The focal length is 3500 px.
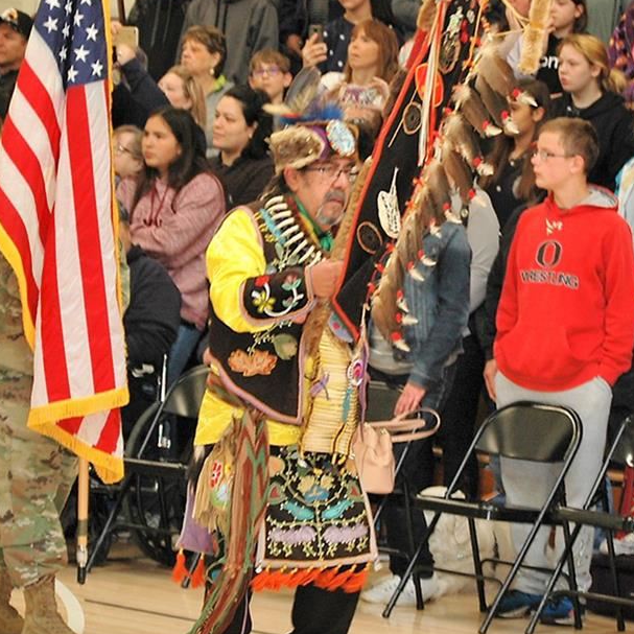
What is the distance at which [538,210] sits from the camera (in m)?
13.1

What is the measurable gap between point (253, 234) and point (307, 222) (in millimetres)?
150

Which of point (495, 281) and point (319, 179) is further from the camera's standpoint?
point (495, 281)

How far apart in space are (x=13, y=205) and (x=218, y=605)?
1824mm

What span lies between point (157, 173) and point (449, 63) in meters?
6.75

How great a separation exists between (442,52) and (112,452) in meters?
2.45

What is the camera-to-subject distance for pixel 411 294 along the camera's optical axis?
1326cm

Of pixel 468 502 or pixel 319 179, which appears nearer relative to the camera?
pixel 319 179

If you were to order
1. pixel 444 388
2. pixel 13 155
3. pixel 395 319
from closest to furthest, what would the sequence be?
pixel 395 319 < pixel 13 155 < pixel 444 388

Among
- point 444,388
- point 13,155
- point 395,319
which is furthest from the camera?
point 444,388

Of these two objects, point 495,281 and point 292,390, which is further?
point 495,281

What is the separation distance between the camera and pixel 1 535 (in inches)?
422

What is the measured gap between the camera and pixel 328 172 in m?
9.43

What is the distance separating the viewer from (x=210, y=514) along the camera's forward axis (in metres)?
9.57

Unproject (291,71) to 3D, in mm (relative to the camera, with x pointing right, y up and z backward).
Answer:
(-131, 1285, -18336)

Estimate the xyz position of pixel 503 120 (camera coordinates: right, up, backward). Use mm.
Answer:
(453, 476, -8477)

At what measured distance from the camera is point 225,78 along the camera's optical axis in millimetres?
18166

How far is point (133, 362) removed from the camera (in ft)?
47.9

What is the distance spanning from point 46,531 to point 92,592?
2296mm

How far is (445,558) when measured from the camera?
1376 centimetres

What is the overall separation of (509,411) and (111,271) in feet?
7.73

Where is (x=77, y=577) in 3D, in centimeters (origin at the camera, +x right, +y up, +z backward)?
(-90, -98, -1325)

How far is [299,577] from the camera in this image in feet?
30.9
